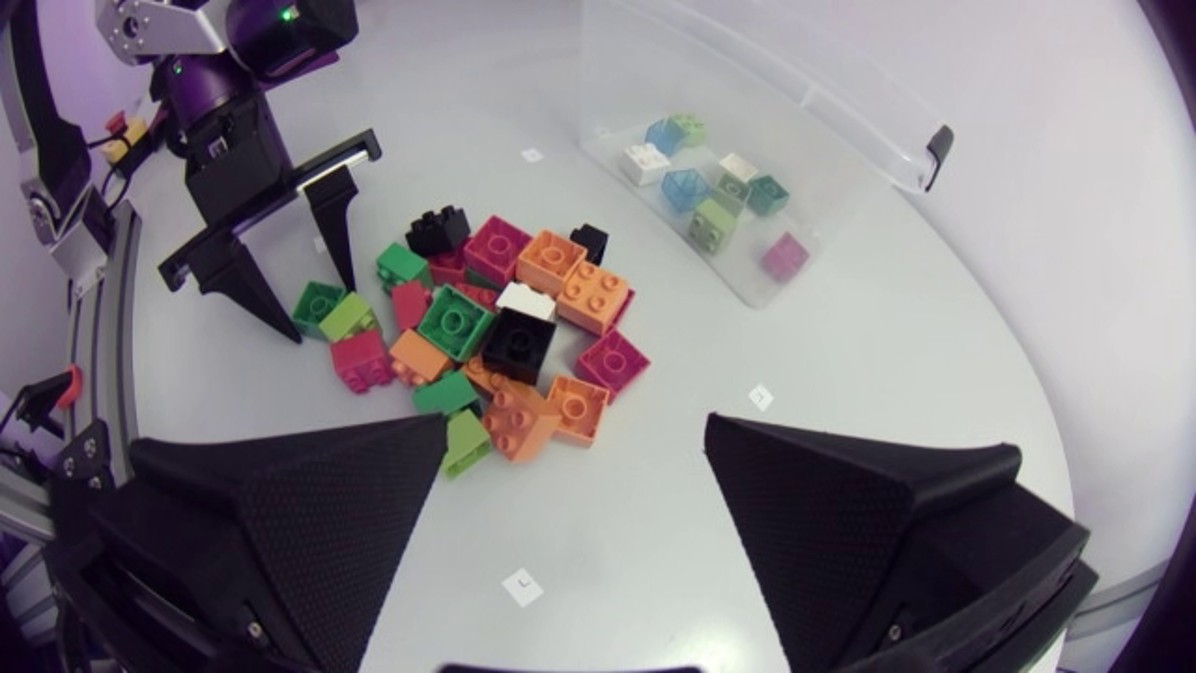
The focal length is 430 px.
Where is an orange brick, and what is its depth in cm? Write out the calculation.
Position in the image: (550, 258)
Edges: (524, 250), (571, 274)
Apparent size = sqrt((571 - 524)^2 + (274 - 250)^2) = 53 px
Actual size ≈ 3.2 cm
Depth = focal length * actual size / apparent size = 430 * 3.2 / 53 = 26.0 cm
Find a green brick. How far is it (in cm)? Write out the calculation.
Position in the image: (455, 326)
Edges: (439, 347), (471, 301)
Apparent size = sqrt((471 - 439)^2 + (347 - 301)^2) = 56 px
Actual size ≈ 3.2 cm
Depth = focal length * actual size / apparent size = 430 * 3.2 / 56 = 24.6 cm
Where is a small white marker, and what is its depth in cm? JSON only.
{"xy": [520, 586], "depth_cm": 19.2}
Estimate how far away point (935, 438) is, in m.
0.269
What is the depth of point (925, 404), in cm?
28.8
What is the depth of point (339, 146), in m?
0.218
